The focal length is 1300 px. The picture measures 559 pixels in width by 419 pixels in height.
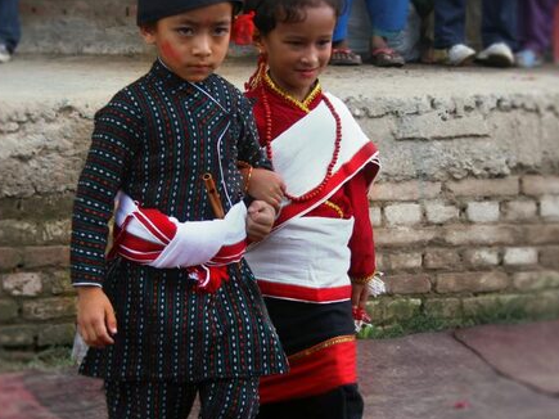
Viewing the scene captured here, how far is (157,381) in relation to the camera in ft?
8.75

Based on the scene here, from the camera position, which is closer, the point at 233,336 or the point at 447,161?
the point at 233,336

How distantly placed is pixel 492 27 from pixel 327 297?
311 centimetres

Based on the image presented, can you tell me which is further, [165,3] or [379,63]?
[379,63]

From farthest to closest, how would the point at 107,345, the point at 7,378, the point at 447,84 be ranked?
the point at 447,84, the point at 7,378, the point at 107,345

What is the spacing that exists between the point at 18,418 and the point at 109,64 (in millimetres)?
1684

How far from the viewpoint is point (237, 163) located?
2.88 meters

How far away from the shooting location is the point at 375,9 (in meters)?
5.33

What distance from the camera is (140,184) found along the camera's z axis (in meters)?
2.70

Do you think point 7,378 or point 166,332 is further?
point 7,378

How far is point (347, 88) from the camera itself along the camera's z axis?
176 inches

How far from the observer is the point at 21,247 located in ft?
13.3

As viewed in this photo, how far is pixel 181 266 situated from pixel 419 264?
1.95 m

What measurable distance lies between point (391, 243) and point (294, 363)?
155 centimetres

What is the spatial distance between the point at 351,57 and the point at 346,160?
216 centimetres

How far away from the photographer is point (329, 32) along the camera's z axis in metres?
2.93

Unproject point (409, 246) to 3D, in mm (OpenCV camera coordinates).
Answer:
(451, 127, 4497)

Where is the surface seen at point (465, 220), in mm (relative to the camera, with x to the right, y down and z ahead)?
(660, 39, 4579)

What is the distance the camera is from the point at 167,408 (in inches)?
107

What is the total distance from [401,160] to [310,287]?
1537 mm

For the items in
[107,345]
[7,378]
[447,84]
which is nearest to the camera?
[107,345]

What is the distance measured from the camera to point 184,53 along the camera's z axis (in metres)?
2.68

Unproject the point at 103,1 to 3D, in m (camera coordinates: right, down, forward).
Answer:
(-0.77, -0.90, 5.67)
